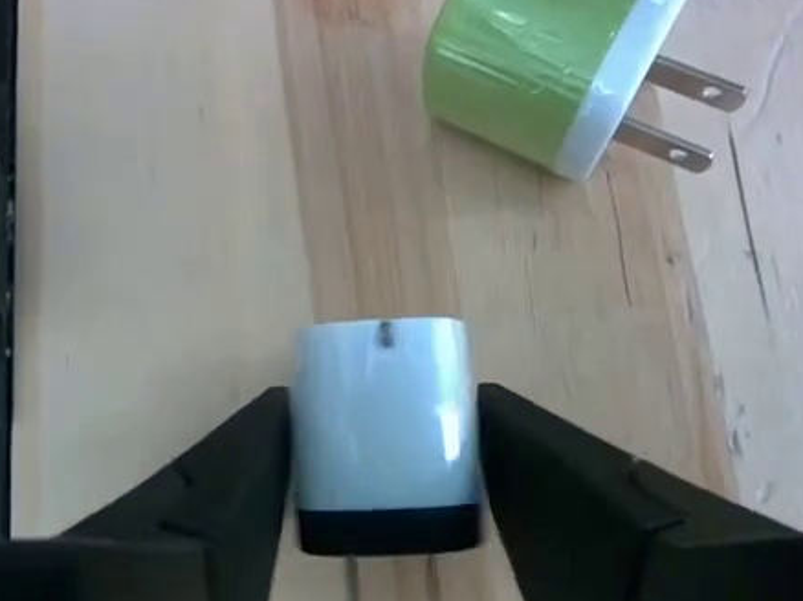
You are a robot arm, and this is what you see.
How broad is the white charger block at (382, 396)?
Just about 2.9 cm.

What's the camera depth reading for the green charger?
About 9.4 cm from the camera.

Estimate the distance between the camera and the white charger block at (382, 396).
Roughly 9.1 cm from the viewpoint.

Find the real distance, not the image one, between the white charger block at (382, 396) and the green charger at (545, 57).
roughly 5.9 cm

